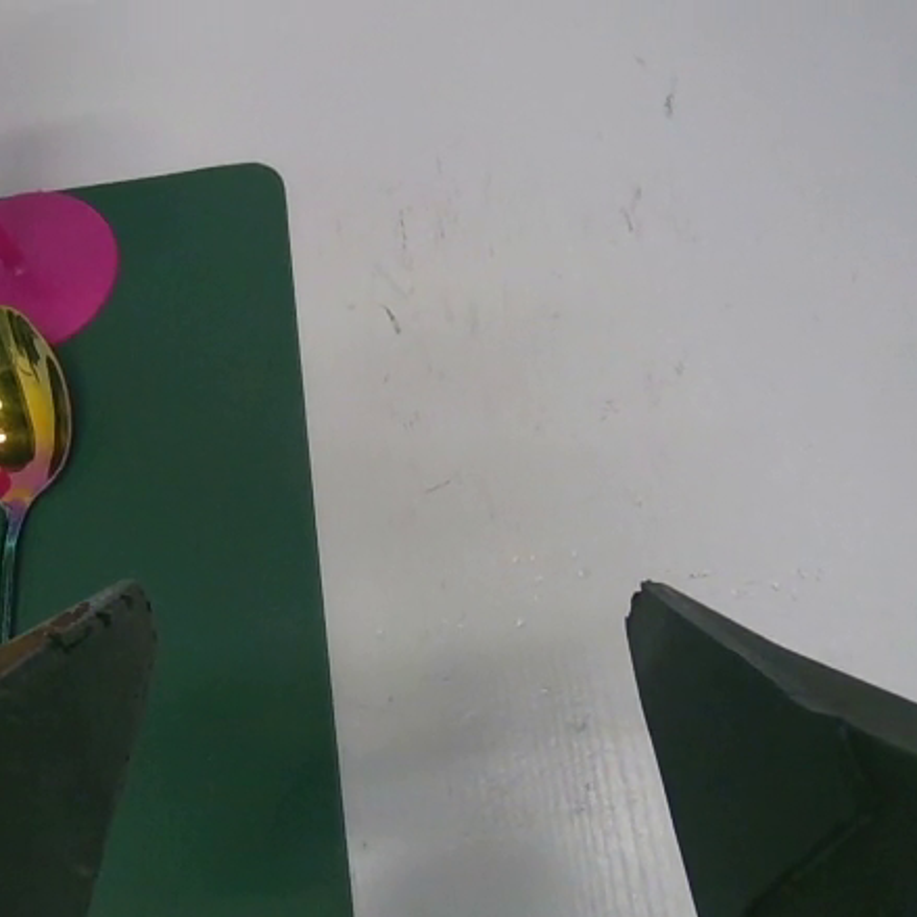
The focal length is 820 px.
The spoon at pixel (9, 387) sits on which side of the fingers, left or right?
left

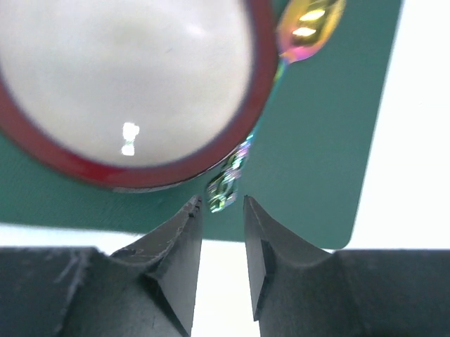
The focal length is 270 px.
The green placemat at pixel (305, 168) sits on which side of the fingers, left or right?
right

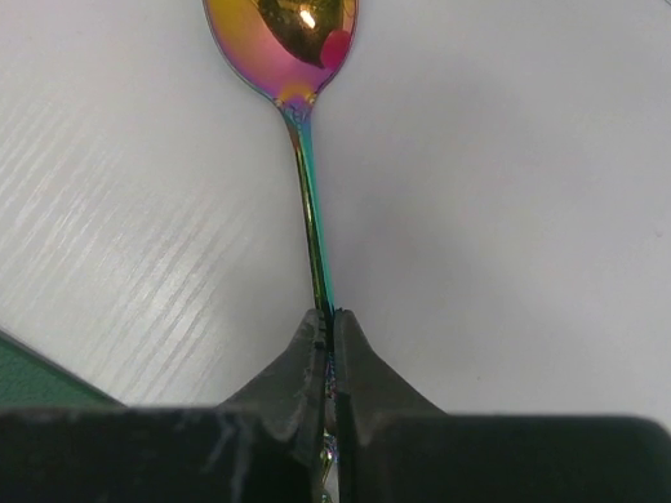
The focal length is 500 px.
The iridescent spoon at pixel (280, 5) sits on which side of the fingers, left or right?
left

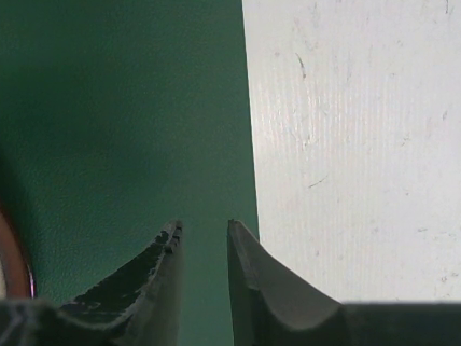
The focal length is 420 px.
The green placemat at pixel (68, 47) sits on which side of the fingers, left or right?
left

